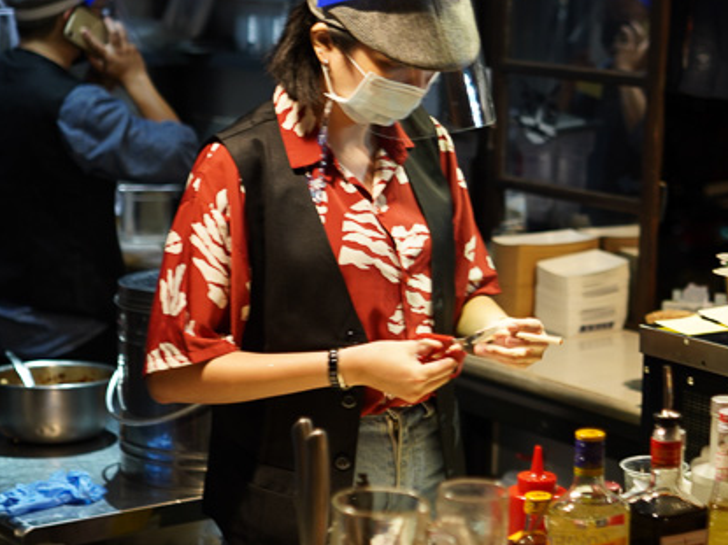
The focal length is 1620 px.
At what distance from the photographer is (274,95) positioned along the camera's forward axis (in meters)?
2.75

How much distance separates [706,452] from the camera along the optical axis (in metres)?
2.50

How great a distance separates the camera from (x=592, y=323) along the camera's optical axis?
14.9 ft

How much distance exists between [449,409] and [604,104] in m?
2.21

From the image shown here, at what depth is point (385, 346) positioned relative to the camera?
2535 mm

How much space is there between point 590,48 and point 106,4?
142 cm

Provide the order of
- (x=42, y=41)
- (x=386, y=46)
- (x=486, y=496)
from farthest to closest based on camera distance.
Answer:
(x=42, y=41), (x=386, y=46), (x=486, y=496)

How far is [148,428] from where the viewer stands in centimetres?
352

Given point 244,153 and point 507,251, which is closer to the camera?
point 244,153

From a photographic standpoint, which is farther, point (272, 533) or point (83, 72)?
point (83, 72)

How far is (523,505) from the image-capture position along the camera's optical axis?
7.40ft

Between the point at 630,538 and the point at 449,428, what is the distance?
63 centimetres

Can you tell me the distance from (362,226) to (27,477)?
1214 mm

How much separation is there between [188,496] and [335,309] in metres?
0.95

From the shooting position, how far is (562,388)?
4.03 meters

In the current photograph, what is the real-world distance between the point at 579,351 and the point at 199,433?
1.25 meters

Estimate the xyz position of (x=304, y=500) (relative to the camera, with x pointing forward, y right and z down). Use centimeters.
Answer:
(193, -7, 27)

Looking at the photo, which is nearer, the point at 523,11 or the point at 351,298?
the point at 351,298

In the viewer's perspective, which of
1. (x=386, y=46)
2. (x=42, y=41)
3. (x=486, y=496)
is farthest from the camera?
(x=42, y=41)

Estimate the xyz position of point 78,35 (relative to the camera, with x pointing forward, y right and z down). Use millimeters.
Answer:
(4627, -792, -661)

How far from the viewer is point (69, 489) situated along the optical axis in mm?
3333

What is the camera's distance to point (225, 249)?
8.50ft

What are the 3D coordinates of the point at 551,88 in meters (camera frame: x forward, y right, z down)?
(4.99, 0.58, -0.57)
